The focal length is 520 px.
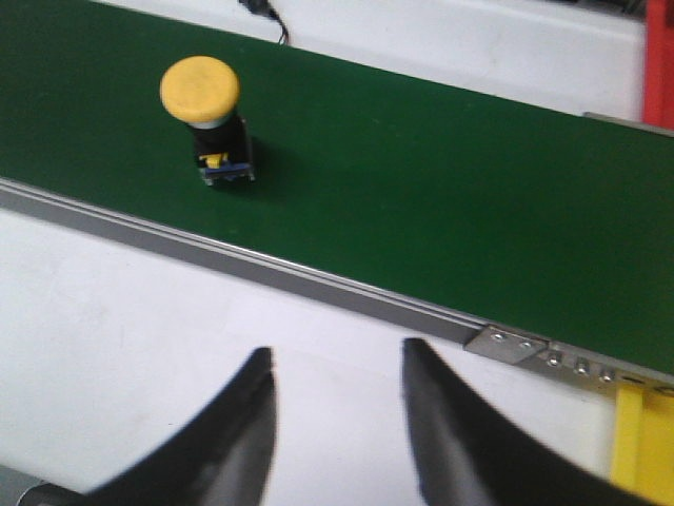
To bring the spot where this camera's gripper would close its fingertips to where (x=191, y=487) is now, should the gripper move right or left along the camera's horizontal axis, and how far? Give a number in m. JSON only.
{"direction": "left", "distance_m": 0.021}

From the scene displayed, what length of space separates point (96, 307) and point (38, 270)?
0.05 meters

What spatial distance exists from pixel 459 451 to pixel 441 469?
14 mm

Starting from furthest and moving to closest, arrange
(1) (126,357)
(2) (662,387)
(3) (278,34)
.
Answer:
(3) (278,34) > (1) (126,357) > (2) (662,387)

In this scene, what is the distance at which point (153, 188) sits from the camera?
1.027 ft

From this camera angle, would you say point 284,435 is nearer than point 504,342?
No

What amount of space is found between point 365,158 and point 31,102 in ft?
0.72

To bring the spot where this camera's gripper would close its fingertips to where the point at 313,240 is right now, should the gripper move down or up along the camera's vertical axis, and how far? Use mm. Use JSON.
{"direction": "up", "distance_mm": 32}

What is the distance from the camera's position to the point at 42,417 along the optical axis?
33.4 centimetres

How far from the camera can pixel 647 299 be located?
28.6 cm

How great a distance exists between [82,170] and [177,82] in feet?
0.38

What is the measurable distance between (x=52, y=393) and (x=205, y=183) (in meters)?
0.17

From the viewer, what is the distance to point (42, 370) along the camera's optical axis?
345mm

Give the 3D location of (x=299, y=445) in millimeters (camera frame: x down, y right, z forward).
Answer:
(128, -21, 327)

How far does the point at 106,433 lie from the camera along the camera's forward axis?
13.02 inches

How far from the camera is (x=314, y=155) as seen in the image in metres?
0.32

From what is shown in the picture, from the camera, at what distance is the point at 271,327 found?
1.161 ft

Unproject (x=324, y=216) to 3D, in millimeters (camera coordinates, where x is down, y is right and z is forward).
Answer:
(-14, -5, 306)

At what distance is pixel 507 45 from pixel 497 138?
0.16m

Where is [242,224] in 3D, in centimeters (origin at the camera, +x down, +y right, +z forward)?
(-1.0, -5.3, 30.4)

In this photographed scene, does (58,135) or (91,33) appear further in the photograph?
(91,33)

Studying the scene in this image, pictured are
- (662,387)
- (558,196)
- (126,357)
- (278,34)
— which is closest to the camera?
(662,387)

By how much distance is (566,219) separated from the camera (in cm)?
30.4

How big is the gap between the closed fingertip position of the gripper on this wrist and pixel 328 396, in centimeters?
23.1

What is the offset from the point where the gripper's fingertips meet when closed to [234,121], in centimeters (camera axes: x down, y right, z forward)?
(-9.2, -5.3, 14.7)

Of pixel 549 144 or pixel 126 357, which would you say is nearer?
pixel 549 144

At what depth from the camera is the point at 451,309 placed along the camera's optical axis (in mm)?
286
